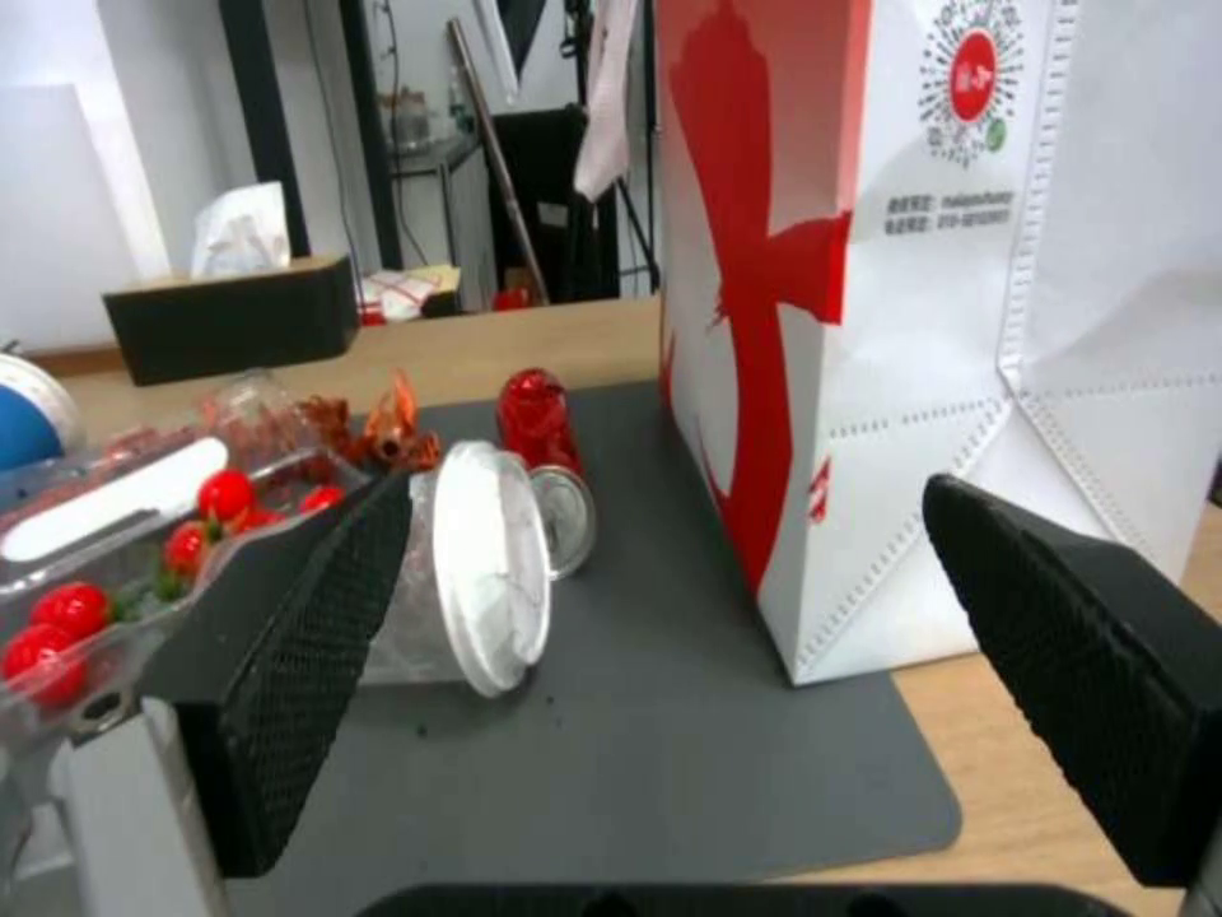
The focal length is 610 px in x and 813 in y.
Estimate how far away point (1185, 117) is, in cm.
20.6
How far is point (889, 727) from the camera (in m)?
0.270
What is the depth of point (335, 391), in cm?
62.7
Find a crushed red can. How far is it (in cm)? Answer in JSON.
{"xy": [532, 409], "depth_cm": 43.9}
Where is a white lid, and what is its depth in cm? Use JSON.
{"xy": [490, 543], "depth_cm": 26.9}
